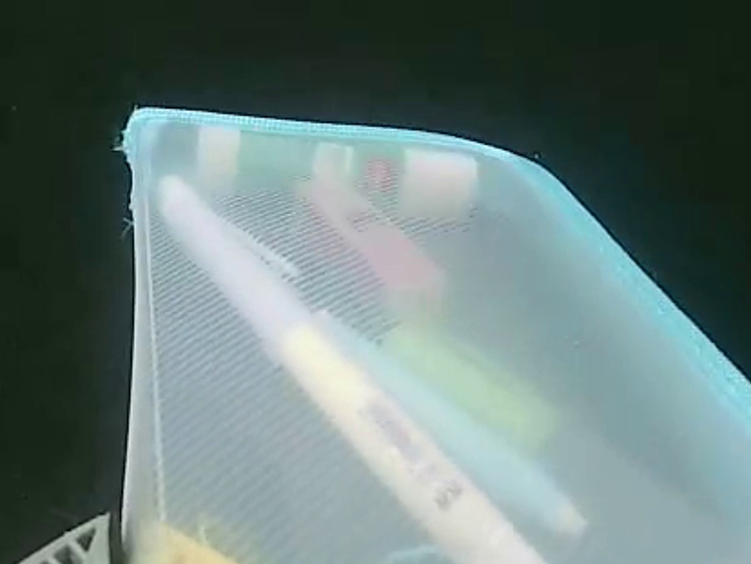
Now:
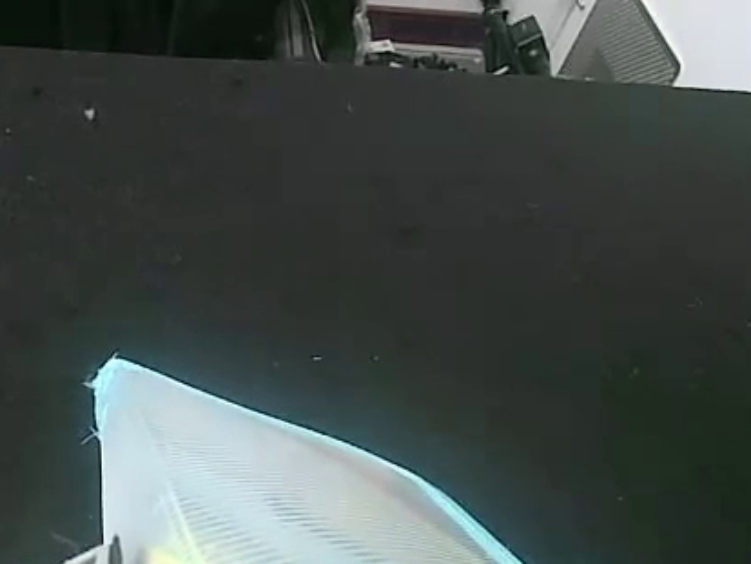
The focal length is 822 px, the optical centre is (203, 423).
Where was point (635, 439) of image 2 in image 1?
out of view
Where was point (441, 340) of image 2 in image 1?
[629, 131]
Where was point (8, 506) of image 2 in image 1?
[67, 325]
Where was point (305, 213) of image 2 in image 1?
out of view
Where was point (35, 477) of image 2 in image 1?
[99, 290]
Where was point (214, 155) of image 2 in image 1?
out of view
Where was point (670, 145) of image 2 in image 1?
out of view
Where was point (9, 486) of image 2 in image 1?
[69, 299]
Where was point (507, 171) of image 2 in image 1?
out of view
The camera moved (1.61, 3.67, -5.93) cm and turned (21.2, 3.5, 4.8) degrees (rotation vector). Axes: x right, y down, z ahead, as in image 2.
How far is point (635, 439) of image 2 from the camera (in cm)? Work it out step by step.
Same point in image 1: out of view, so can't triangulate
Depth ≈ 34.1 cm
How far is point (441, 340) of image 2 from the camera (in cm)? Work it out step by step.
Same point in image 1: (629, 131)
Lens distortion: small
With the camera's turn undone = (629, 131) rotated by (-21.2, -3.5, -4.8) degrees = (531, 421)
Shift in x = 531 − 441 = 90 px
Pixels from centre = 531 − 203 = 328 px
Depth = (focal length × move right − pixels from centre × move ahead) / shift = (822 × 1.61 − 328 × (-5.93)) / 90 = (1323.42 − (-1945.04)) / 90 = 3268.46 / 90 = 36.3 cm
